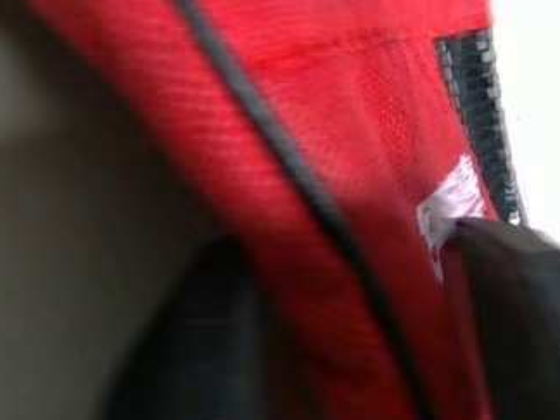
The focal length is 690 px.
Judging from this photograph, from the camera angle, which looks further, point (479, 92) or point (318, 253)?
point (479, 92)

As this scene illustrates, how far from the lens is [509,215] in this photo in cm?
18.1

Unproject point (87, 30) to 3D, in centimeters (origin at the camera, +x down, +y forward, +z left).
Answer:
(-1.9, 7.0, 2.0)

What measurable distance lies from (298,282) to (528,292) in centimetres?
2.5

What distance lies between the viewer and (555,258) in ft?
0.256

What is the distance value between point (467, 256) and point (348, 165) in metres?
0.019

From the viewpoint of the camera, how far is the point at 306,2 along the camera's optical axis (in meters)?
0.093

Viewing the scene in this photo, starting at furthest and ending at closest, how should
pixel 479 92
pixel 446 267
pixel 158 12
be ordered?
1. pixel 479 92
2. pixel 446 267
3. pixel 158 12

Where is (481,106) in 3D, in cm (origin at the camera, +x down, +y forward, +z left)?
(-2.6, 16.9, -5.0)

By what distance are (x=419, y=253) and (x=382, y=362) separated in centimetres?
1.7

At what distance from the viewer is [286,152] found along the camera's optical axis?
0.074 meters

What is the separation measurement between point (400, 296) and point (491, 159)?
10.1cm

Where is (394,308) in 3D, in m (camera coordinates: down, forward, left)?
(0.012, 0.081, -0.014)

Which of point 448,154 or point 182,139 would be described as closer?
point 182,139

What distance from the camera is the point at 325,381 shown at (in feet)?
0.279

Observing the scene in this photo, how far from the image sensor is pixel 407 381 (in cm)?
8.2

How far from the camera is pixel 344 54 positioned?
98 mm

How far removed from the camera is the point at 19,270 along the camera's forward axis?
8.1cm

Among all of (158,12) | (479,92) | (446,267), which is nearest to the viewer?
(158,12)

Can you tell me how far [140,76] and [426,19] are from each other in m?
0.086

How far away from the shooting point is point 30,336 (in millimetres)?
82
